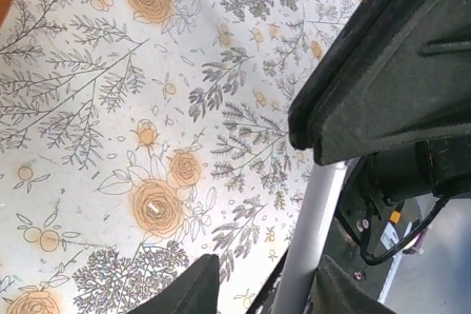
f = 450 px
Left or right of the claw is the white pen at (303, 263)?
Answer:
right
